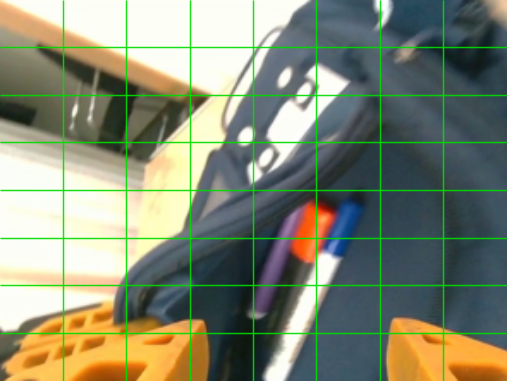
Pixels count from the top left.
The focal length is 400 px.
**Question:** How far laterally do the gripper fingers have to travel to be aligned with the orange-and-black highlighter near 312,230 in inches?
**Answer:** Right 0.3 in.

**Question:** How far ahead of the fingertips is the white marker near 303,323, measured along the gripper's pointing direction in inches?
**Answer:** 5.0 in.

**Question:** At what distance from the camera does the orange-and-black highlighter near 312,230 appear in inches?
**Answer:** 10.4 in.

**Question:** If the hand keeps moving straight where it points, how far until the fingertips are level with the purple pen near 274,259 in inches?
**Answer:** 6.5 in.

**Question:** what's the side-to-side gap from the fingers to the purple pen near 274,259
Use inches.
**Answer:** Left 0.8 in.

